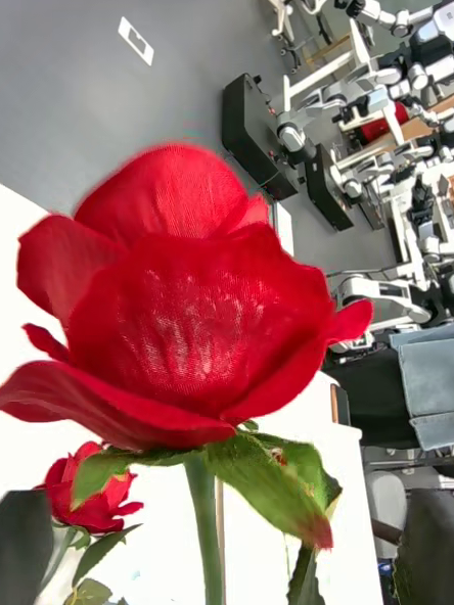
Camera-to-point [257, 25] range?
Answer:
roughly 12.3 feet
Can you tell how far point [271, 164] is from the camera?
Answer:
roughly 8.4 feet
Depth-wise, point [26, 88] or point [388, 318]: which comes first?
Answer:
point [26, 88]
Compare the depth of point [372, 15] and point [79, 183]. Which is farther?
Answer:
point [372, 15]
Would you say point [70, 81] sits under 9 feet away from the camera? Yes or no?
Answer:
yes
